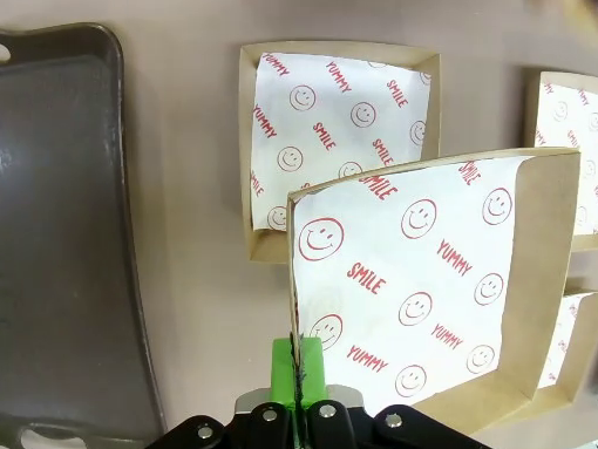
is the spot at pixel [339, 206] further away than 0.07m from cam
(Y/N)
Y.
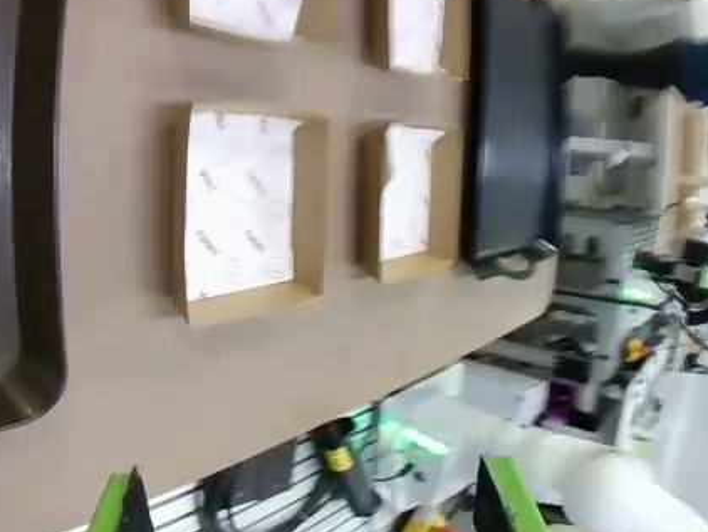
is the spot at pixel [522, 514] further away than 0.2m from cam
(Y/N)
N.
